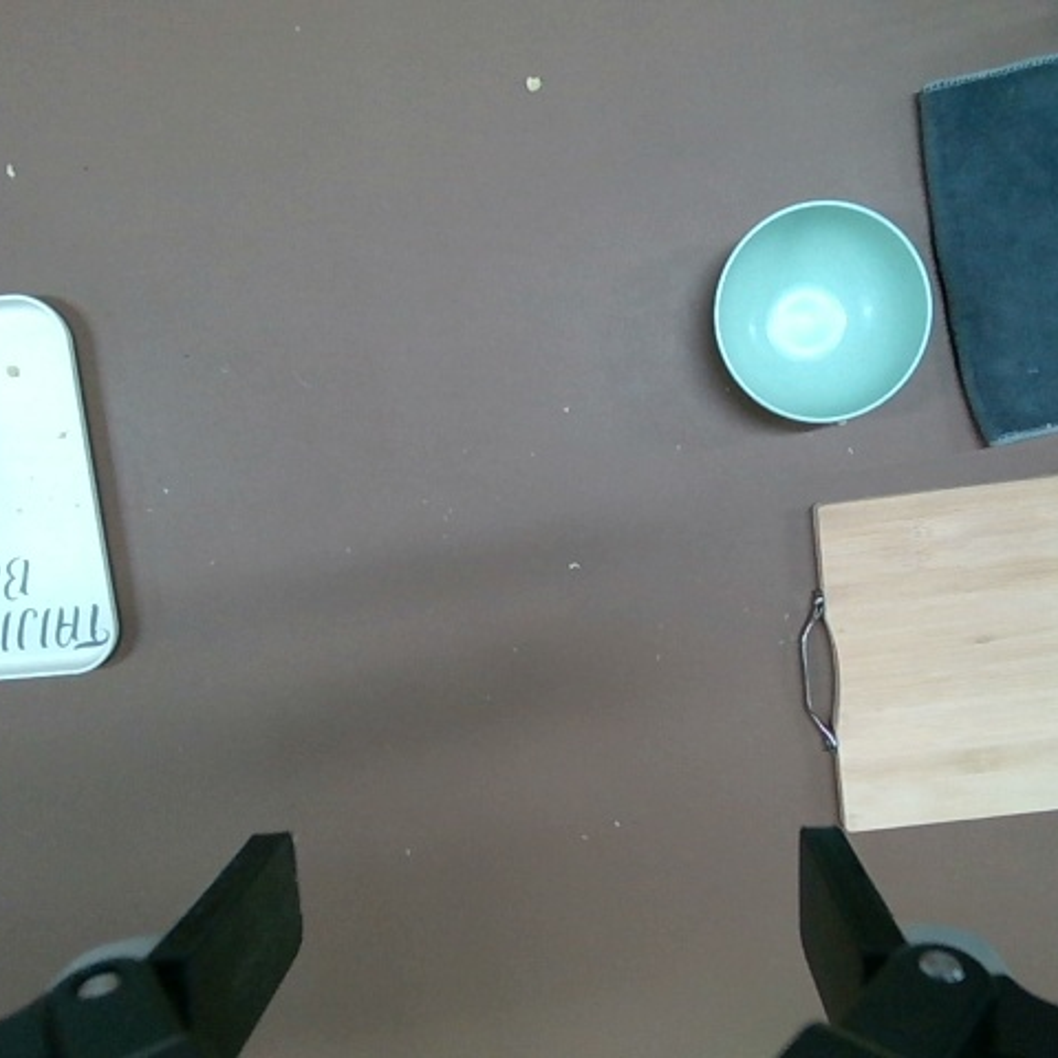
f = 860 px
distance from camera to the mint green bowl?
56.2 centimetres.
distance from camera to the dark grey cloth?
55.9 centimetres.
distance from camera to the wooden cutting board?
59.0 centimetres.
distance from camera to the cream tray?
59.4 centimetres.
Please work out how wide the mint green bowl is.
13.0 centimetres.
